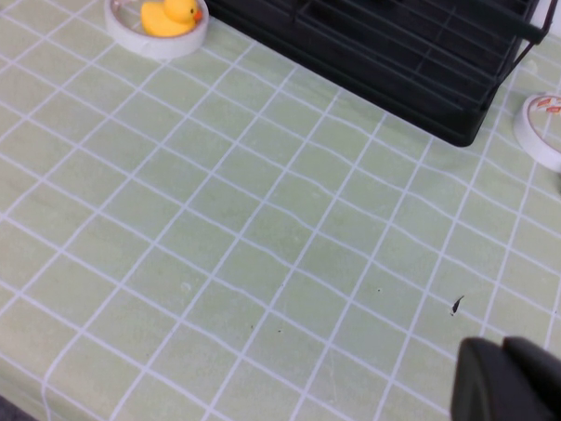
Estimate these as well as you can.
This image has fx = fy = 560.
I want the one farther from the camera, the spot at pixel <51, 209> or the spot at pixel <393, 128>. the spot at pixel <393, 128>
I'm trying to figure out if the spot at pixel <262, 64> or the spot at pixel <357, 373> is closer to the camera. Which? the spot at pixel <357, 373>
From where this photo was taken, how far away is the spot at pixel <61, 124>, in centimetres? approx. 44.2 cm
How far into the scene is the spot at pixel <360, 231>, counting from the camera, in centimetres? approx. 44.4 cm
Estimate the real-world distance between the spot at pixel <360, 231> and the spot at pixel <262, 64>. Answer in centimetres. approx. 19.1 cm
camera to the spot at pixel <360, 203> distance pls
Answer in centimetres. approx. 46.1 cm
